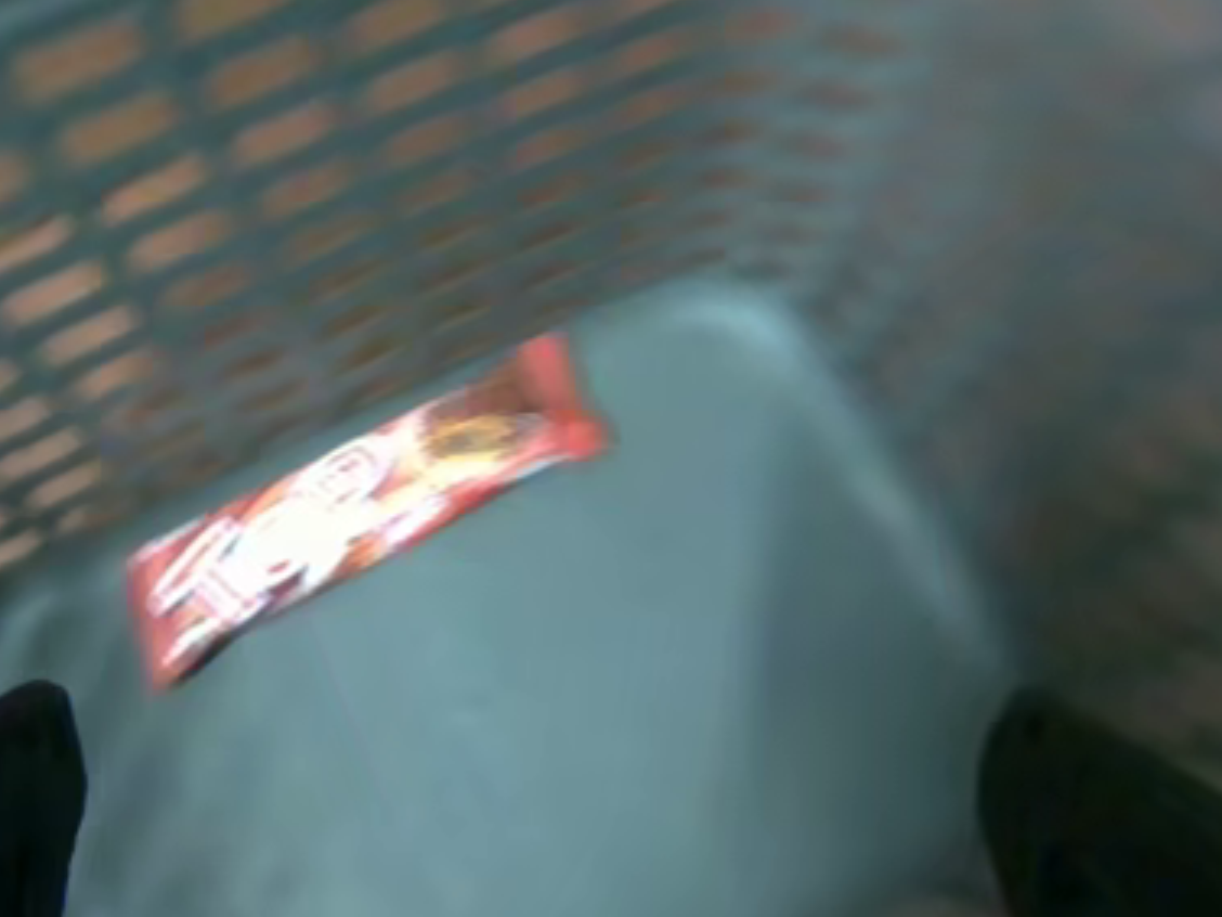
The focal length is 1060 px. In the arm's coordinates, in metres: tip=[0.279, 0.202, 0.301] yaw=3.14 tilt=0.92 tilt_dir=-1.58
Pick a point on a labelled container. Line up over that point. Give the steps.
Labelled container: at (976, 115)
Where the gripper would land: (513, 858)
Offset right in the image ≈ 0.121 m
Offset up in the image ≈ 0.174 m
Image right, in the arm's axes = (cos(yaw), sin(yaw)) = (cos(3.14), sin(3.14)) = (-1.000, 0.002)
Image up, in the arm's axes = (-sin(yaw), cos(yaw)) = (-0.002, -1.000)
Move = offset right × image right + offset up × image up = 0.121 × (-1.000, 0.002) + 0.174 × (-0.002, -1.000) = (-0.121, -0.174) m
New position = tip + move = (0.279, 0.202) + (-0.121, -0.174) = (0.158, 0.028) m
Distance to move = √((-0.121)² + (-0.174)²) = 0.212 m
Already lined up (within 0.02 m)? 0.212 ≥ 0.02, so no
